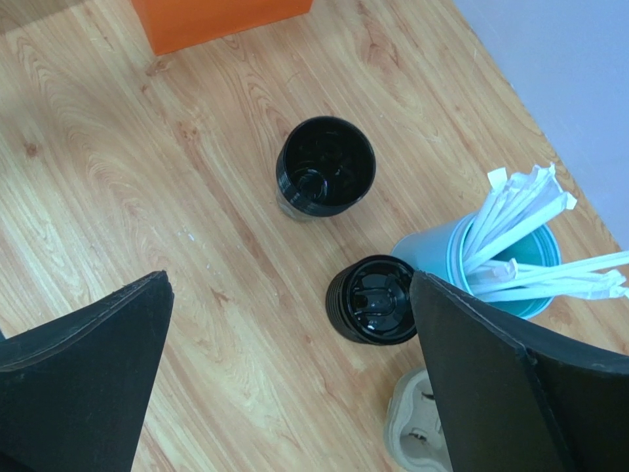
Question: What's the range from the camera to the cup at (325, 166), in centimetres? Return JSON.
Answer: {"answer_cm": 46.4}

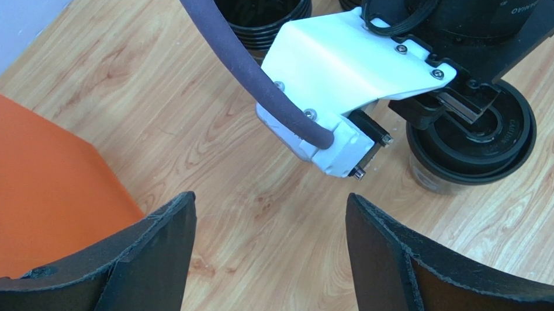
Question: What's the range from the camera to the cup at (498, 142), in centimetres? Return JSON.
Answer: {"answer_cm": 26.6}

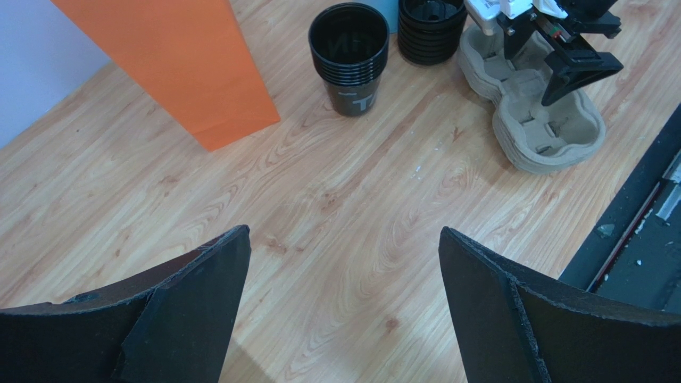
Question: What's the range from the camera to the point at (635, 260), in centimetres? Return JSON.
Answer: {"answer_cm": 40.3}

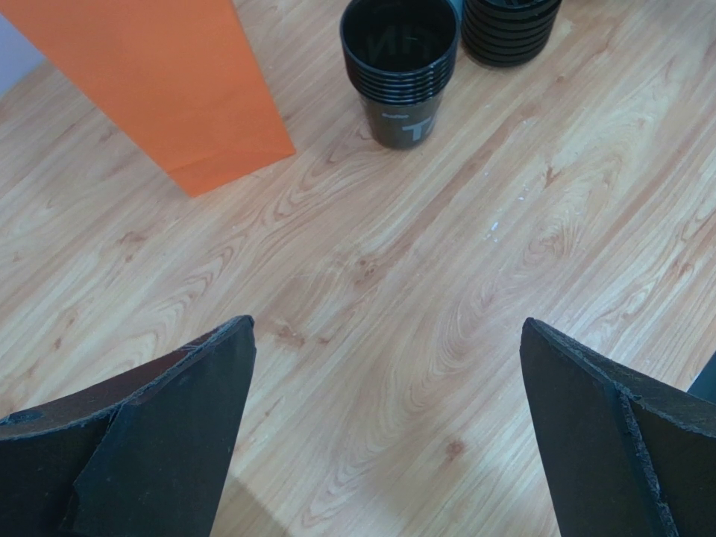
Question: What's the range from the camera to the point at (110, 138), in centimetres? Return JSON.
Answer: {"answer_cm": 51.1}

